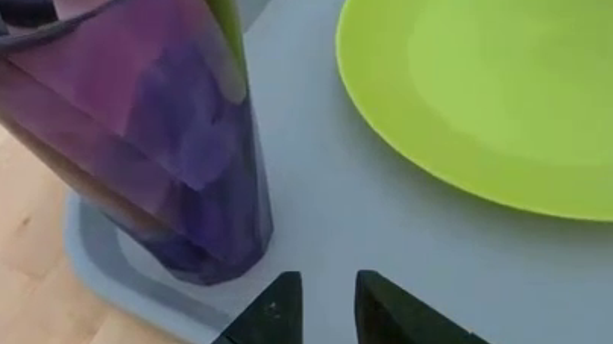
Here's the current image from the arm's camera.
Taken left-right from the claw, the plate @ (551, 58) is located one hundred thirty-nine millimetres right.
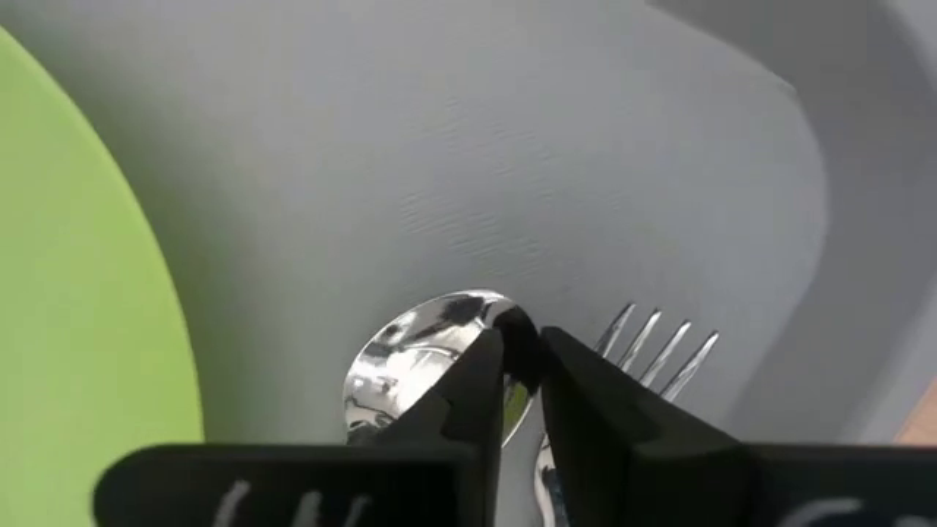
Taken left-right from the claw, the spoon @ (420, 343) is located twenty-four millimetres left.
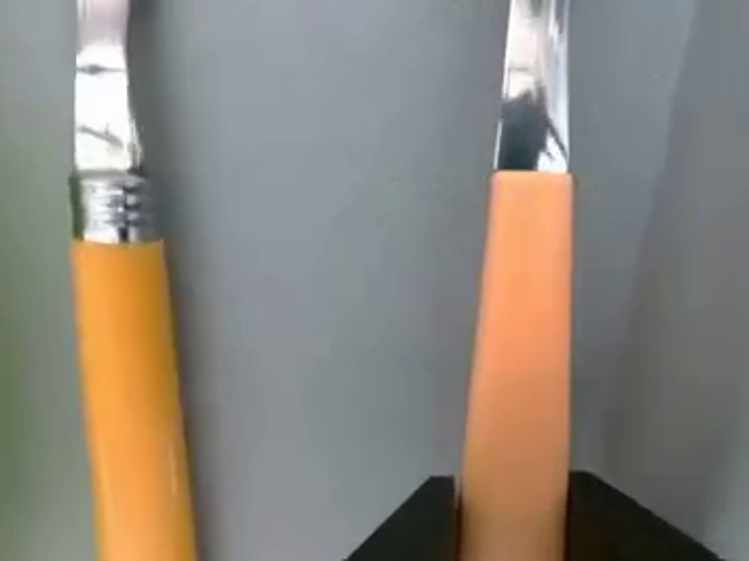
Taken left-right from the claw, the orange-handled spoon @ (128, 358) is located fifty-five millimetres left.
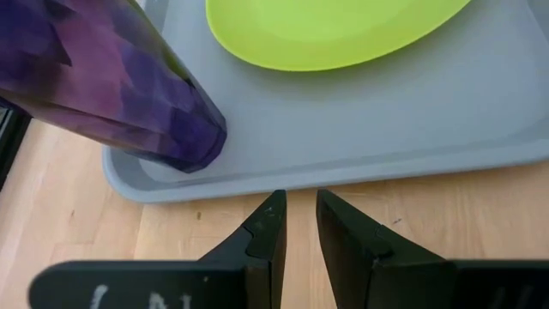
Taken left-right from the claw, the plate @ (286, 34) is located two millimetres left.
